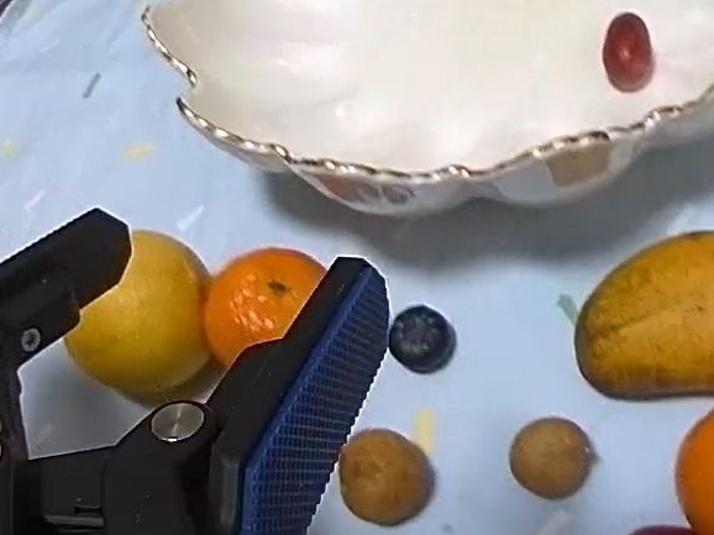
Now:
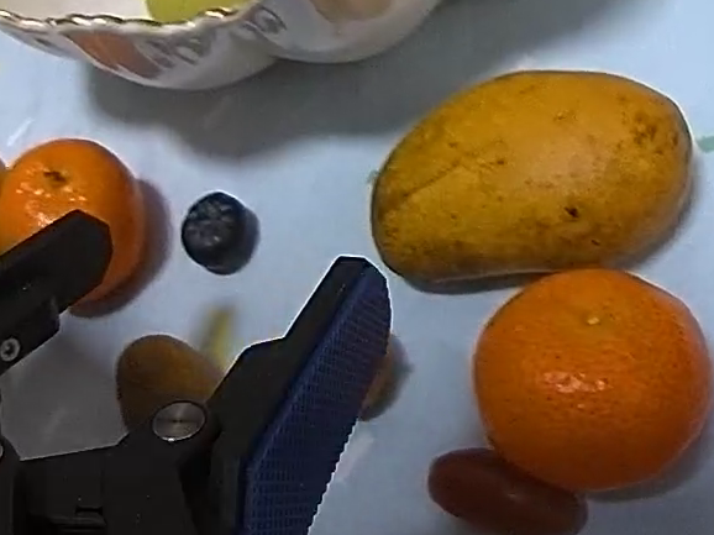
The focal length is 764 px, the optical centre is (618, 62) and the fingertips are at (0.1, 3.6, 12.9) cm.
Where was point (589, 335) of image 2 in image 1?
out of view
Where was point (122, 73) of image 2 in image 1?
[340, 199]
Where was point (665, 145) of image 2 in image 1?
out of view
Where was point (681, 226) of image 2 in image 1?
out of view
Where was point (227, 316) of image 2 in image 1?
[431, 411]
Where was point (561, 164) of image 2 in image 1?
out of view
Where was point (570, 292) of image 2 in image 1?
out of view
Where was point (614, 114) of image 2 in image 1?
out of view
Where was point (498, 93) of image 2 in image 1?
[692, 251]
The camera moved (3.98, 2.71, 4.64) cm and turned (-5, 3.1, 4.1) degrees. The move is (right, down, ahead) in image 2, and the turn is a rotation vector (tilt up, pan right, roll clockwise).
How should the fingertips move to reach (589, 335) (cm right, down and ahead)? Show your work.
Same point in image 1: out of view, so can't triangulate
Estimated depth ≈ 12.9 cm
Right of the camera ≈ -0.5 cm
Down from the camera ≈ 4.8 cm
Offset = (right, down, depth) - fingertips = (-0.5, 4.8, 12.9) - (0.1, 3.6, 12.9) = (-0.6, 1.2, 0.0) cm
Between the fingers? maybe
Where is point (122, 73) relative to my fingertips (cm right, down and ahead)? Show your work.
Same point in image 1: (340, 199)
Lens distortion: too large to triangulate
Estimated depth ≈ 17.3 cm
Right of the camera ≈ -13.2 cm
Down from the camera ≈ 0.3 cm
Offset = (right, down, depth) - fingertips = (-13.2, 0.3, 17.3) - (0.1, 3.6, 12.9) = (-13.3, -3.3, 4.4) cm
Between the fingers? no
